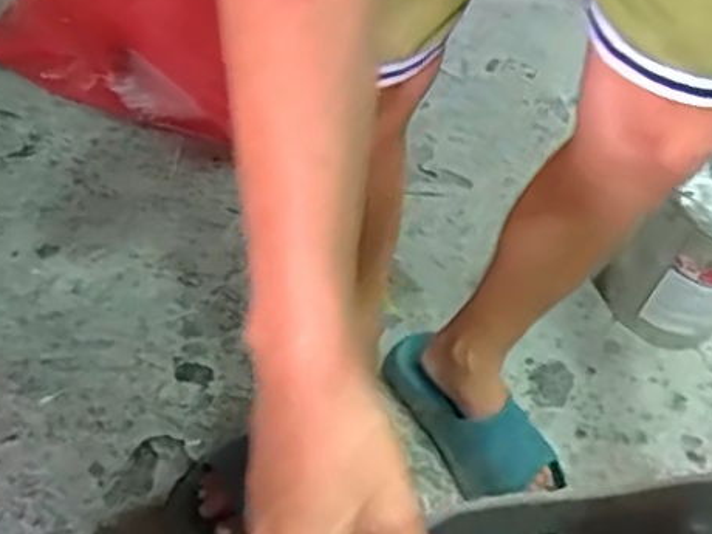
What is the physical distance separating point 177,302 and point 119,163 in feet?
0.820

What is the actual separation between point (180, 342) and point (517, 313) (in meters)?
0.396

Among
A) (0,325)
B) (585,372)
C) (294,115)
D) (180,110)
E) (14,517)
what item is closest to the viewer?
(294,115)

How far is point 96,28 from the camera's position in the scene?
4.345 ft

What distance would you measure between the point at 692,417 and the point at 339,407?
0.869 m

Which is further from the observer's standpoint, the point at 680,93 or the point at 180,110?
the point at 180,110

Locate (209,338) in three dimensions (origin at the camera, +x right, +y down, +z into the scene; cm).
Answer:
(-17.3, 8.4, 104.6)

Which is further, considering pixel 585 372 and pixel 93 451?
pixel 585 372

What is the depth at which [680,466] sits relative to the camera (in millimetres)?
1073

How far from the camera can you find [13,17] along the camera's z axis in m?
1.313

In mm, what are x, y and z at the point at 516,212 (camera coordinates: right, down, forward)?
(150, -51, 828)

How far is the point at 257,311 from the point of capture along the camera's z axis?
37.2cm

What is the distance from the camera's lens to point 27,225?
1098 mm

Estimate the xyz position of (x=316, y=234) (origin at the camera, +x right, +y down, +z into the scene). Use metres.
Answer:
(-0.016, -0.014, 0.367)

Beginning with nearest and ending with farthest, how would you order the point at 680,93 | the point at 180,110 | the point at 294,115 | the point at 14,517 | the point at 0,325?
1. the point at 294,115
2. the point at 680,93
3. the point at 14,517
4. the point at 0,325
5. the point at 180,110

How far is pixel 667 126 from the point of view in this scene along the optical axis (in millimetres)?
643

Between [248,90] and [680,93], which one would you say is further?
[680,93]

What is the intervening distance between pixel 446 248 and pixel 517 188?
159 millimetres

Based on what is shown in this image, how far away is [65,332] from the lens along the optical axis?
1.018 metres

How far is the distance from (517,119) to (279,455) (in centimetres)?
116.9

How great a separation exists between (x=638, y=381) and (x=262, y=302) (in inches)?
34.01

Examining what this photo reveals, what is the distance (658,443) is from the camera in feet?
3.535

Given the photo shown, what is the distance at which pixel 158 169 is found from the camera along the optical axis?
3.931 feet
